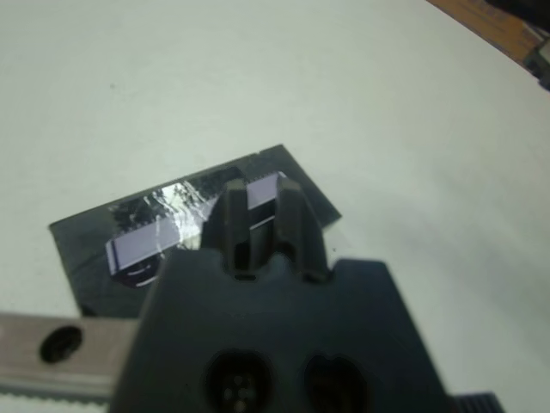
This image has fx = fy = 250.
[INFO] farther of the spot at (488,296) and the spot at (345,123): spot at (345,123)
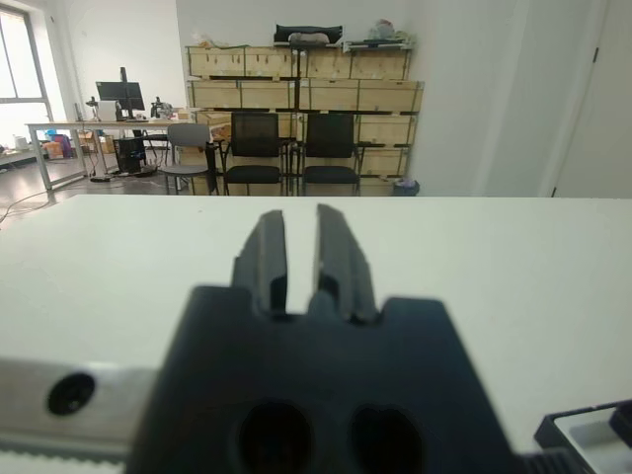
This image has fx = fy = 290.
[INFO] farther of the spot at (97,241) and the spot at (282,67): spot at (282,67)
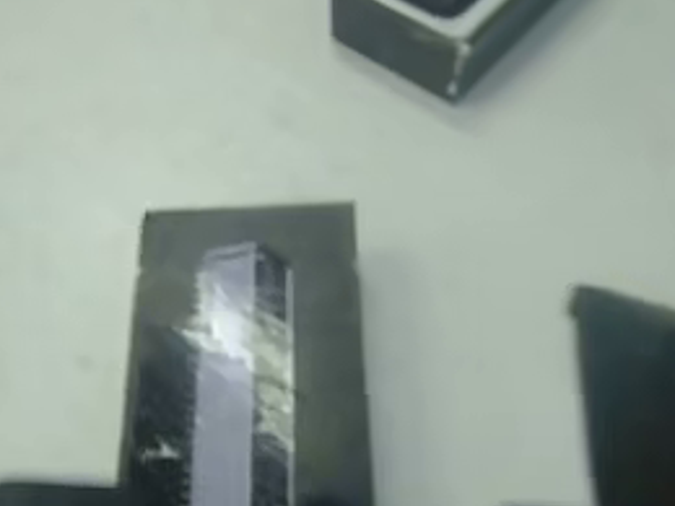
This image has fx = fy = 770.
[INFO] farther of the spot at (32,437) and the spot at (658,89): spot at (658,89)
